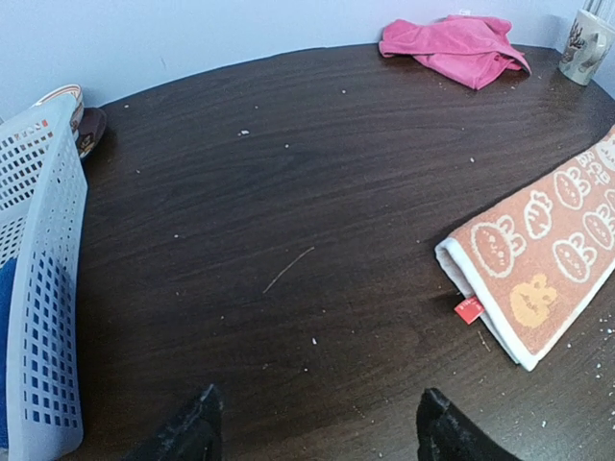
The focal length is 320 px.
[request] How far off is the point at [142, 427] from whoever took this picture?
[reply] Around 7.3 in.
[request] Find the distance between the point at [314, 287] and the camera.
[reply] Around 9.7 in.
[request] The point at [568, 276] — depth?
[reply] Around 9.3 in.
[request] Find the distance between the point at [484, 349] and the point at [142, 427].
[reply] Around 10.4 in.
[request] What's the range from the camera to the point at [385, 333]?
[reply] Around 8.9 in.
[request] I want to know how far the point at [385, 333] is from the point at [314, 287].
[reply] Around 2.5 in.
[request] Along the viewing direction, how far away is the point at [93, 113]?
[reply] Around 14.0 in.
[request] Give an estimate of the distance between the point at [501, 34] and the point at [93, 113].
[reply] Around 27.8 in.
